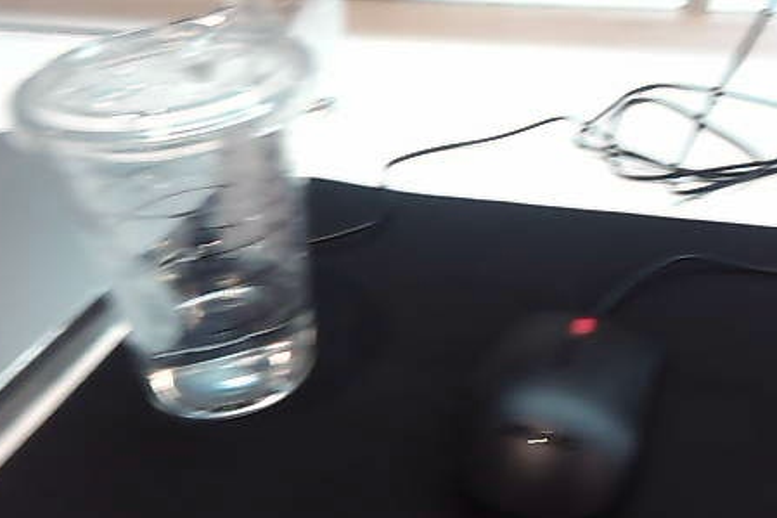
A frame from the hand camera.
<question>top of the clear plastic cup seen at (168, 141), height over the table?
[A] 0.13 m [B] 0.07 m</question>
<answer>[A] 0.13 m</answer>
